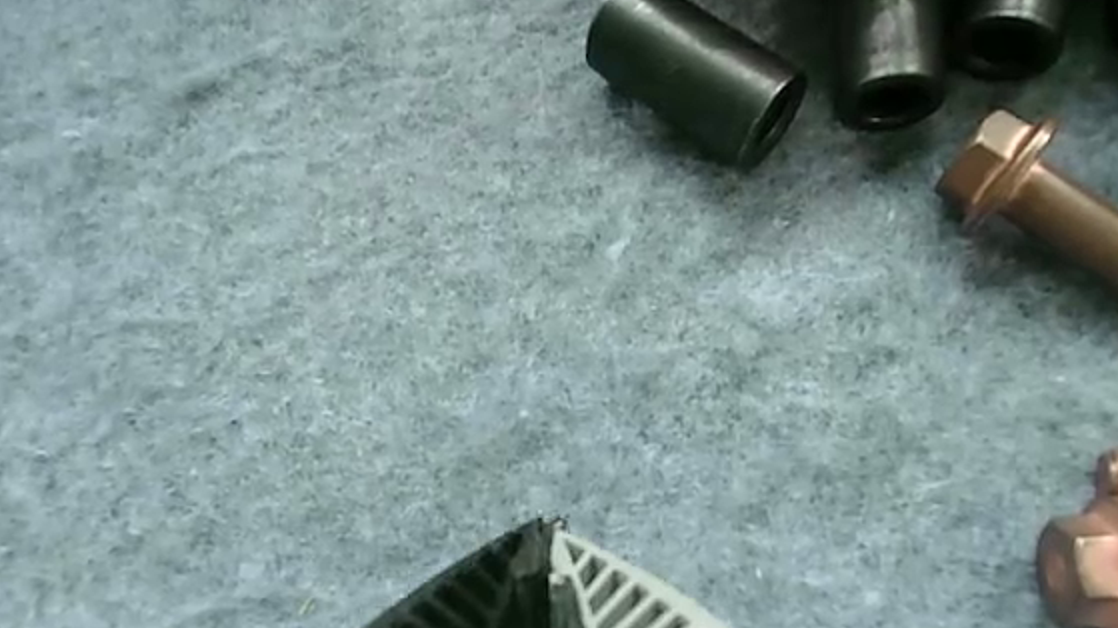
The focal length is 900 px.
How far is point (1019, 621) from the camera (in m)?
0.136
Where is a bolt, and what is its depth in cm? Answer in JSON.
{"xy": [1089, 239], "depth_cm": 13.6}
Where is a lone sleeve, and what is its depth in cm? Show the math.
Pixel: (695, 69)
Edges: (597, 12), (785, 133)
Size in pixels = √((785 − 597)² + (133 − 12)²) = 224 px
Actual size ≈ 3.7 cm
Distance from the camera = focal length × actual size / size in pixels = 900 × 3.7 / 224 = 14.9 cm
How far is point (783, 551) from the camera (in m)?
0.143
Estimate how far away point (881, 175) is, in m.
0.153
